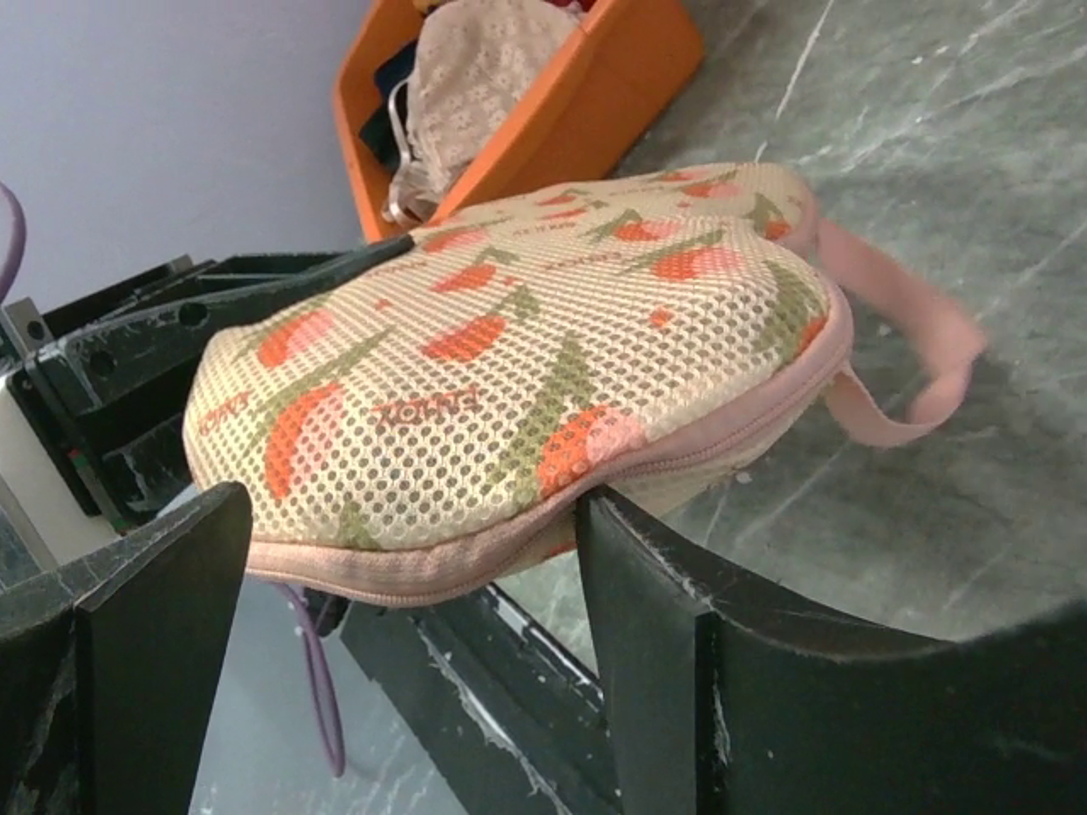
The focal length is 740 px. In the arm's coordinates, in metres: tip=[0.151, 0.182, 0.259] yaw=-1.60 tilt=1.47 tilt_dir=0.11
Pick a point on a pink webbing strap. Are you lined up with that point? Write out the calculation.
Pink webbing strap: pixel (921, 309)
Going straight down, the gripper lands at: (413, 496)
Offset right in the picture ≈ 0.046 m
Offset up in the picture ≈ 0.118 m
Picture right, in the arm's axes = (cos(yaw), sin(yaw)) = (cos(-1.60), sin(-1.60)) = (-0.029, -1.000)
Picture up, in the arm's axes = (-sin(yaw), cos(yaw)) = (1.000, -0.029)
Move = offset right * picture right + offset up * picture up = 0.046 * (-0.029, -1.000) + 0.118 * (1.000, -0.029) = (0.117, -0.049) m
New position = tip + move = (0.151, 0.182) + (0.117, -0.049) = (0.268, 0.133) m
Distance to move = sqrt(0.117^2 + (-0.049)^2) = 0.127 m
Lined up (within 0.02 m)? 0.127 >= 0.02, so no
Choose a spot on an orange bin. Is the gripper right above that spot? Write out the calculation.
Orange bin: pixel (625, 63)
Going straight down, the gripper lands at: (413, 496)
Offset right in the picture ≈ -0.043 m, ignoring height (the point only appears right of the landing spot because of the viewpoint)
Offset up in the picture ≈ 0.347 m
Picture right, in the arm's axes = (cos(yaw), sin(yaw)) = (cos(-1.60), sin(-1.60)) = (-0.029, -1.000)
Picture up, in the arm's axes = (-sin(yaw), cos(yaw)) = (1.000, -0.029)
Move = offset right * picture right + offset up * picture up = -0.043 * (-0.029, -1.000) + 0.347 * (1.000, -0.029) = (0.348, 0.033) m
New position = tip + move = (0.151, 0.182) + (0.348, 0.033) = (0.499, 0.215) m
Distance to move = sqrt(0.348^2 + 0.033^2) = 0.350 m
Lined up (within 0.02 m)? 0.350 >= 0.02, so no
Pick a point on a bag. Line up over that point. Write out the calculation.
Bag: pixel (600, 338)
Going straight down, the gripper lands at: (413, 496)
Offset right in the picture ≈ 0.032 m
Offset up in the picture ≈ 0.032 m
Picture right, in the arm's axes = (cos(yaw), sin(yaw)) = (cos(-1.60), sin(-1.60)) = (-0.029, -1.000)
Picture up, in the arm's axes = (-sin(yaw), cos(yaw)) = (1.000, -0.029)
Move = offset right * picture right + offset up * picture up = 0.032 * (-0.029, -1.000) + 0.032 * (1.000, -0.029) = (0.031, -0.033) m
New position = tip + move = (0.151, 0.182) + (0.031, -0.033) = (0.182, 0.149) m
Distance to move = sqrt(0.031^2 + (-0.033)^2) = 0.045 m
Lined up before moving (within 0.02 m)? 0.045 >= 0.02, so no
